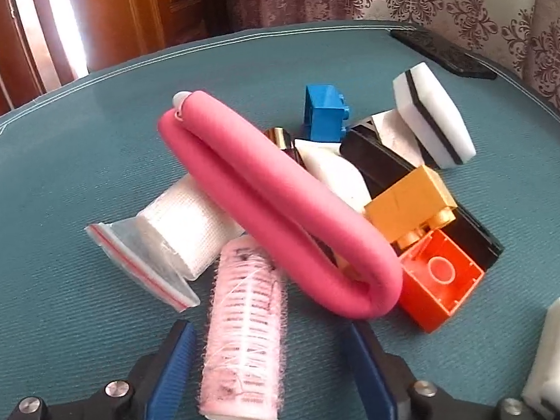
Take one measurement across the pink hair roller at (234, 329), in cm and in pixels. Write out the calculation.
Physical size ≈ 2.7 cm
Opposite edges: (207, 326), (285, 335)
Size in the image = √((285 − 207)² + (335 − 326)²) = 79 px
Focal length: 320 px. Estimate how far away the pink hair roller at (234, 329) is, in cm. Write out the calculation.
Distance = focal length × physical size ÷ size in the image = 320 × 2.7 ÷ 79 = 10.9 cm
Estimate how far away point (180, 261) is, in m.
0.113
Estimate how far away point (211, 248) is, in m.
0.121
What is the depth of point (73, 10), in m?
0.315
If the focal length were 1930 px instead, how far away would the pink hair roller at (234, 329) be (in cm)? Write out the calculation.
Distance = focal length × physical size ÷ size in the image = 1930 × 2.7 ÷ 79 = 66.0 cm
